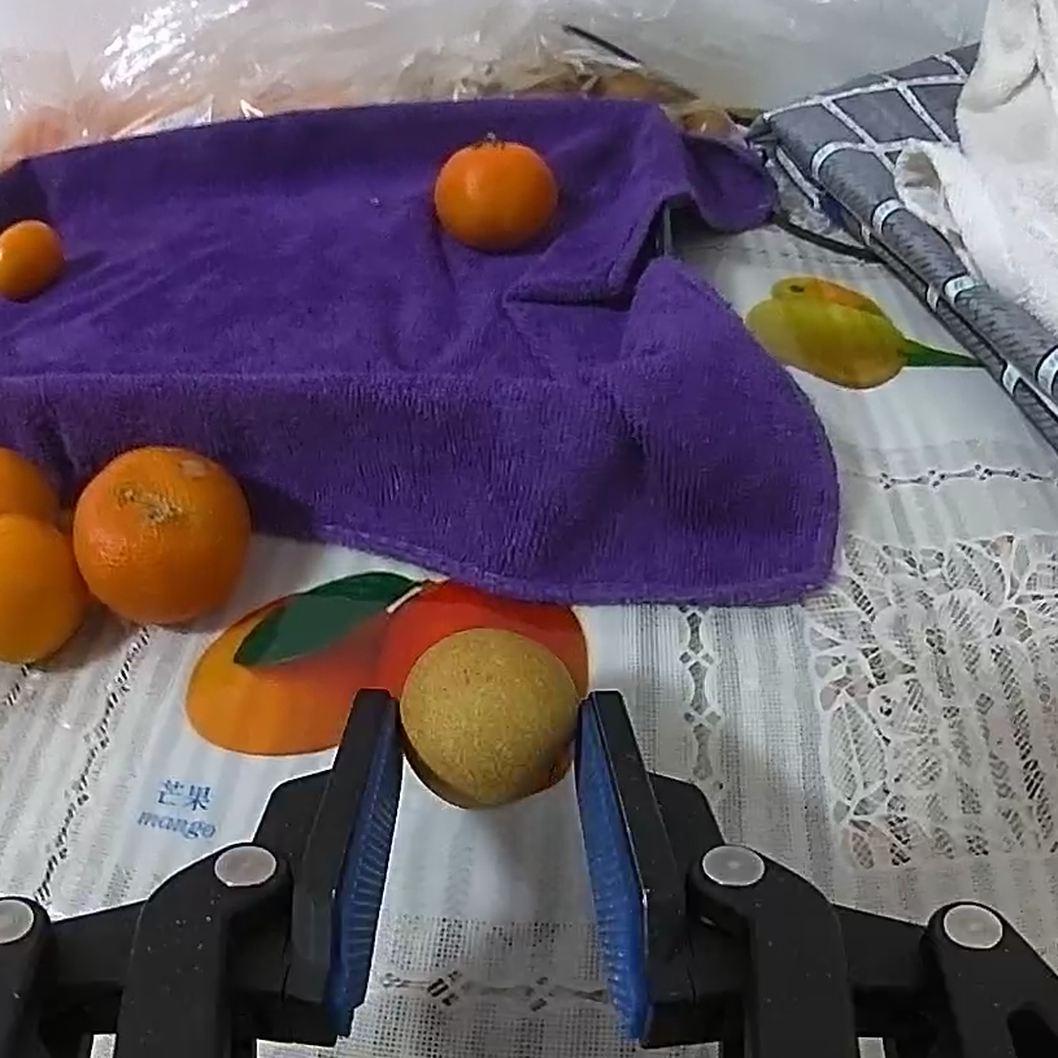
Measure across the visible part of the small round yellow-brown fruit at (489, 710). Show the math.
Physical size ~ 2.6 cm
Edges: (469, 630), (513, 800)
Size in the image = sqrt((513 - 469)**2 + (800 - 630)**2) = 176 px
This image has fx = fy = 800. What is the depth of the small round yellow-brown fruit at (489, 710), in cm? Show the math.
Distance from the camera = focal length * physical size / size in the image = 800 * 2.6 / 176 = 11.8 cm
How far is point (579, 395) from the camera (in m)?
0.155
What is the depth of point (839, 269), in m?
0.260
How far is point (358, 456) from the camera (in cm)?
17.0
